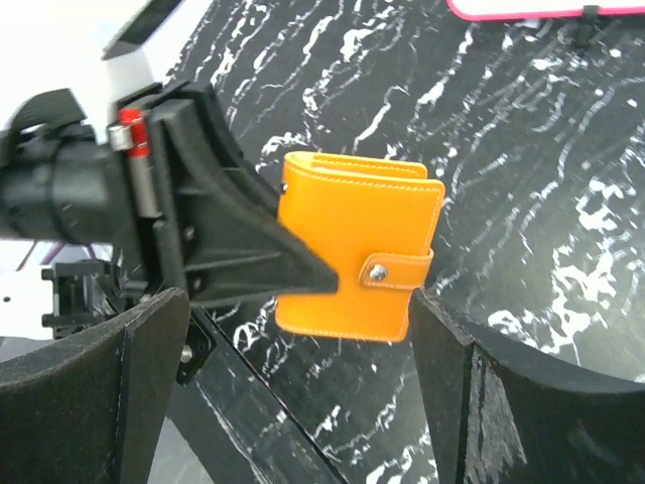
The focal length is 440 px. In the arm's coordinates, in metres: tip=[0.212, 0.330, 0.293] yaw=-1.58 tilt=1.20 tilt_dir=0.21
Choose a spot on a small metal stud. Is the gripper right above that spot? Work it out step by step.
Small metal stud: pixel (379, 272)
Going straight down, the gripper lands at: (461, 337)
Offset right in the image: about 0.000 m
Offset up in the image: about 0.023 m
Image right, in the arm's axes = (cos(yaw), sin(yaw)) = (cos(-1.58), sin(-1.58)) = (-0.009, -1.000)
Image up, in the arm's axes = (-sin(yaw), cos(yaw)) = (1.000, -0.009)
Move = offset right * image right + offset up * image up = 0.000 * (-0.009, -1.000) + 0.023 * (1.000, -0.009) = (0.023, 0.000) m
Target = tip + move = (0.212, 0.330) + (0.023, 0.000) = (0.235, 0.330) m
Length of the move = sqrt(0.023^2 + 0.000^2) = 0.023 m
Lined up (within 0.02 m)? 0.023 >= 0.02, so no
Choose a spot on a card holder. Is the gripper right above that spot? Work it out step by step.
Card holder: pixel (361, 204)
Going straight down, the gripper lands at: (461, 337)
Offset right in the image: about 0.003 m
Offset up in the image: about 0.051 m
Image right, in the arm's axes = (cos(yaw), sin(yaw)) = (cos(-1.58), sin(-1.58)) = (-0.009, -1.000)
Image up, in the arm's axes = (-sin(yaw), cos(yaw)) = (1.000, -0.009)
Move = offset right * image right + offset up * image up = 0.003 * (-0.009, -1.000) + 0.051 * (1.000, -0.009) = (0.051, -0.003) m
Target = tip + move = (0.212, 0.330) + (0.051, -0.003) = (0.263, 0.327) m
Length of the move = sqrt(0.051^2 + (-0.003)^2) = 0.051 m
Lined up (within 0.02 m)? 0.051 >= 0.02, so no
